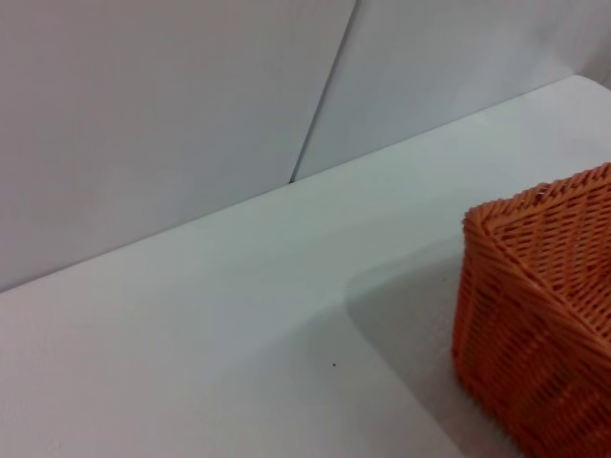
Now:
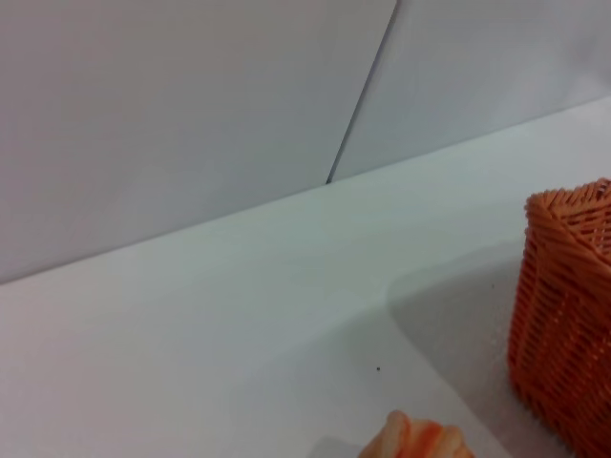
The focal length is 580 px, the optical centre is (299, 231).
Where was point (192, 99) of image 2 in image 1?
[154, 123]
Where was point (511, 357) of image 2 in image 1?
[454, 351]
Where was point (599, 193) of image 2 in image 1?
[538, 197]
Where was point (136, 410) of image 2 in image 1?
[110, 417]
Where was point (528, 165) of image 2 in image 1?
[485, 153]
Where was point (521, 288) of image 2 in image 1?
[462, 292]
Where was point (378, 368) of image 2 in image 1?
[334, 365]
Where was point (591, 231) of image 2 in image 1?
[530, 233]
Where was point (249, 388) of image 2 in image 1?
[214, 391]
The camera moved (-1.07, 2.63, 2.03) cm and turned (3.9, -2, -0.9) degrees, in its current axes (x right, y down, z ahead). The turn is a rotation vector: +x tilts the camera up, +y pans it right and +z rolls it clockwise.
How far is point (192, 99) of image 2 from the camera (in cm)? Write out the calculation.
Same point in image 1: (154, 123)
Lens distortion: small
With the camera's turn undone = (154, 123) rotated by (-3.9, 2, 0.9) degrees = (178, 162)
Disparity in y = 162 - 99 = 63 px
Pixels from centre = 162 - 231 = -69 px
Depth = (focal length * move down - pixels from centre * move ahead) / disparity = (580 * 2.63 - (-69) * 2.03) / 63 = (1525.4 - (-140.07)) / 63 = 1665.47 / 63 = 26.4 cm
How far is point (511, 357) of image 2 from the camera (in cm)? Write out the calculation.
Same point in image 1: (454, 351)
Lens distortion: small
With the camera's turn undone = (454, 351) rotated by (-3.9, 2, 0.9) degrees = (476, 397)
Disparity in y = 397 - 357 = 40 px
Pixels from centre = 397 - 231 = 166 px
Depth = (focal length * move down - pixels from centre * move ahead) / disparity = (580 * 2.63 - 166 * 2.03) / 40 = (1525.4 - 336.98) / 40 = 1188.42 / 40 = 29.7 cm
